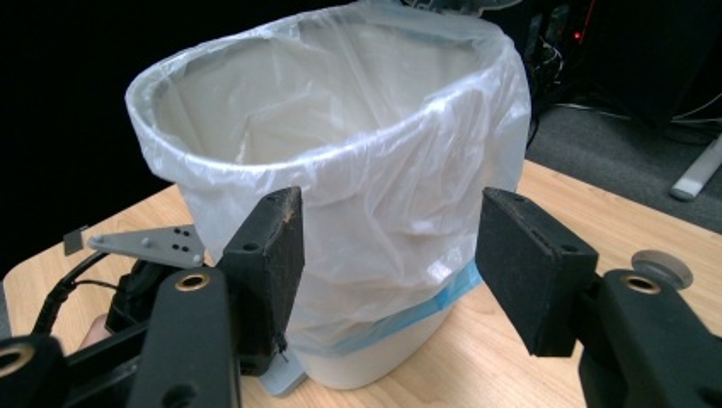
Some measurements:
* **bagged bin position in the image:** <341, 170>
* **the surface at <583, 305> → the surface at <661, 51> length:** 1.725 m
